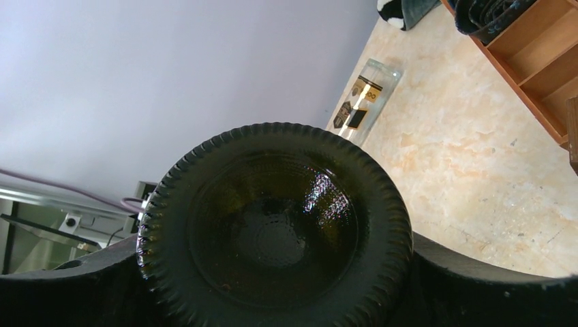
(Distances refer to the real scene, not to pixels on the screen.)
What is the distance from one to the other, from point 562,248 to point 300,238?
356 millimetres

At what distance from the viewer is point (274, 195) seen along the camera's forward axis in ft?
0.30

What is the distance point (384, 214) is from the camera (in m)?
0.08

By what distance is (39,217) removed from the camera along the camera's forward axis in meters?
0.82

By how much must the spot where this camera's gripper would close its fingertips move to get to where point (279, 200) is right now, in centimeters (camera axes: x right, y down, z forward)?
(0.1, -0.9, -5.6)

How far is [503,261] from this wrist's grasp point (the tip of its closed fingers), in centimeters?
33.8

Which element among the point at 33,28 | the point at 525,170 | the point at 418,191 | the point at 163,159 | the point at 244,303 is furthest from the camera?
the point at 163,159

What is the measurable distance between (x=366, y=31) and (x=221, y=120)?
1.568ft

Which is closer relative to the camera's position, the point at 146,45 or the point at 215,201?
the point at 215,201

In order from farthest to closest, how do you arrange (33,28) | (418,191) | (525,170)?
(33,28), (418,191), (525,170)

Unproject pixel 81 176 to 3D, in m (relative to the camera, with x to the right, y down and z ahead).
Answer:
(-0.574, 0.029, 0.805)

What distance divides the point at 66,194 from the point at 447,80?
97.4 centimetres

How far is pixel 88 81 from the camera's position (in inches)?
28.02

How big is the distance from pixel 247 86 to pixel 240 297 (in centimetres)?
78.3

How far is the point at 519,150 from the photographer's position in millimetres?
364

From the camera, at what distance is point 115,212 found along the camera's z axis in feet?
2.86

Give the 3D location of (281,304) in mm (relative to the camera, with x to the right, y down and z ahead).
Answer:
(-2, 34, 72)

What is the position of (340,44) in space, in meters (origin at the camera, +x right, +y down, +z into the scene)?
(0.143, -0.337, 0.819)

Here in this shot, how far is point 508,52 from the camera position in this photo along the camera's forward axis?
39.2 centimetres

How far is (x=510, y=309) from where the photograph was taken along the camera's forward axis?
50 millimetres

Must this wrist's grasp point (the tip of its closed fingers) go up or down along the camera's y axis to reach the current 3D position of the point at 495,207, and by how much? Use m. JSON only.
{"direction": "down", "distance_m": 0.033}

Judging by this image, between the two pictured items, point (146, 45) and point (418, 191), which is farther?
point (146, 45)

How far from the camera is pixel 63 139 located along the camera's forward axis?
2.477ft

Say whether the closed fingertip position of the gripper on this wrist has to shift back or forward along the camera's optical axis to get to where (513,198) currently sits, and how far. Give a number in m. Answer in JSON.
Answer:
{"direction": "forward", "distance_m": 0.205}

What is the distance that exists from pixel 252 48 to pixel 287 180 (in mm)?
750

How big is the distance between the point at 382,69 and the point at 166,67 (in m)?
0.52
